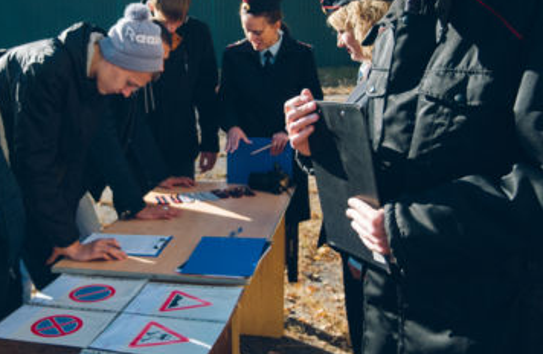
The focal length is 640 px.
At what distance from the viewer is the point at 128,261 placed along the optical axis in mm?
2515

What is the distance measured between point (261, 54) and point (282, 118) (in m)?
0.42

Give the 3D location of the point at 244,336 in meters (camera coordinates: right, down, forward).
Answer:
(-0.16, 0.93, 3.81)

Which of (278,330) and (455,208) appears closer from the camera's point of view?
(455,208)

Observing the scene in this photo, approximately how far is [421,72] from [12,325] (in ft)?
4.73

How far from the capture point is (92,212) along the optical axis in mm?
3259

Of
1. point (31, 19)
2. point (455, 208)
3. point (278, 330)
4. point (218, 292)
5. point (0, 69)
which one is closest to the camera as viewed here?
point (455, 208)

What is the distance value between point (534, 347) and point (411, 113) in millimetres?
615

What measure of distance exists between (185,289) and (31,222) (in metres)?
0.76

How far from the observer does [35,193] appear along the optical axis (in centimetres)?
247

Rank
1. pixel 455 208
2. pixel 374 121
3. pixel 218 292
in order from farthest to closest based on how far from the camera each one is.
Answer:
pixel 218 292
pixel 374 121
pixel 455 208

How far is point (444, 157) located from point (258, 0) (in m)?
2.46

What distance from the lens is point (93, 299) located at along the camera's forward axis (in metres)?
2.20

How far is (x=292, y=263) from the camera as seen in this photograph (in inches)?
159

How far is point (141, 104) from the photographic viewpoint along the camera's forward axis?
3701 mm

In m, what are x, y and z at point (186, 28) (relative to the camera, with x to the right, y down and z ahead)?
(-0.57, -1.00, 4.25)

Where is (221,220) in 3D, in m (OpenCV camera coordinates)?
(-0.24, 0.21, 3.07)

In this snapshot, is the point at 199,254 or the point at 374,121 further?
the point at 199,254

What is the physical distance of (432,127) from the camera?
5.20ft

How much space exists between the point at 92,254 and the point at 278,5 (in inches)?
81.7

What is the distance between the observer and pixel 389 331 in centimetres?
182

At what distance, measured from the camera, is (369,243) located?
1.67 meters

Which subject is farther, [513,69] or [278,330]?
[278,330]
